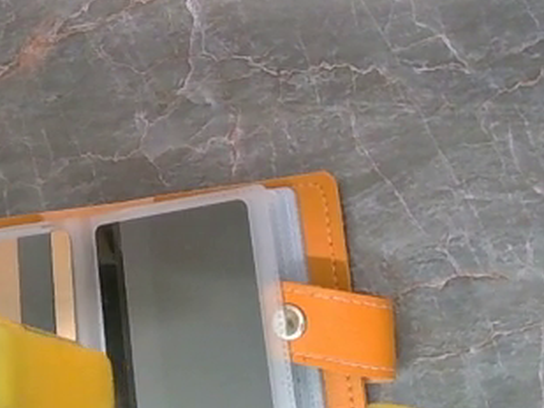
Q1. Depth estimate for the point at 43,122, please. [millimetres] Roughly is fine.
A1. 240

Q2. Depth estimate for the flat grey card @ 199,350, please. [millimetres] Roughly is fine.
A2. 205

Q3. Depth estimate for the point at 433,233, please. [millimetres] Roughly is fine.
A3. 208

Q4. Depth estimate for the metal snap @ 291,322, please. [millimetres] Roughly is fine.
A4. 191

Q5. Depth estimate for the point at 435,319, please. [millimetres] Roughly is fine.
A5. 205

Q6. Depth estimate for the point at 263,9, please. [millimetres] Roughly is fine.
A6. 227

